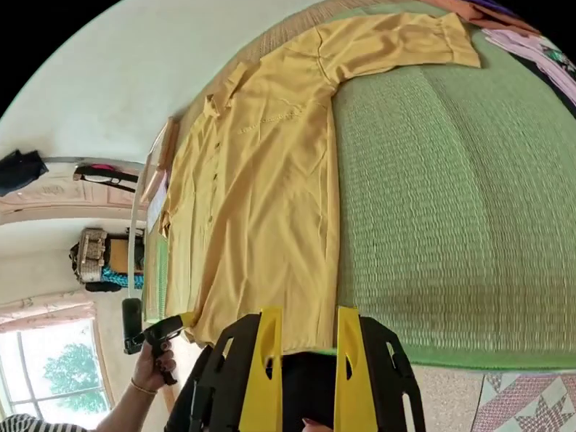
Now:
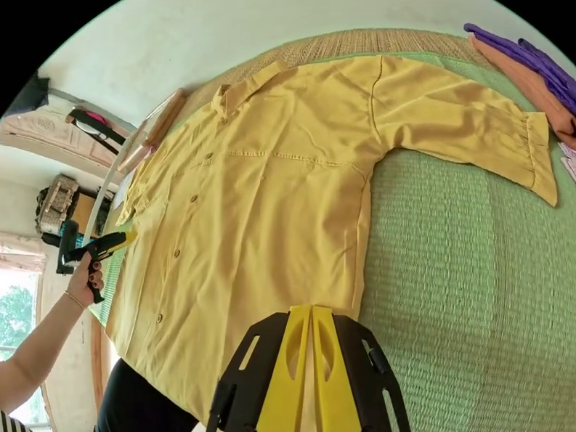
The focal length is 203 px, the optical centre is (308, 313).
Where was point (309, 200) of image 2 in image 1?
[295, 137]
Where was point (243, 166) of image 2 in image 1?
[244, 139]
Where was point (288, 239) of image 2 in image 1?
[287, 167]
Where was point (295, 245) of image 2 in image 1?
[293, 168]
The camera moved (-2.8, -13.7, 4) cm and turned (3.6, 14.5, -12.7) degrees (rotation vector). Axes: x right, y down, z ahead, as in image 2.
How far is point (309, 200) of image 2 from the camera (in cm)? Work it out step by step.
Match in image 1: (295, 137)
Lens distortion: too large to triangulate
Estimated depth ≈ 23.4 cm
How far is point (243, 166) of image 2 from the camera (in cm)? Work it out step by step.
Match in image 1: (244, 139)
Lens distortion: too large to triangulate
Estimated depth ≈ 28.5 cm
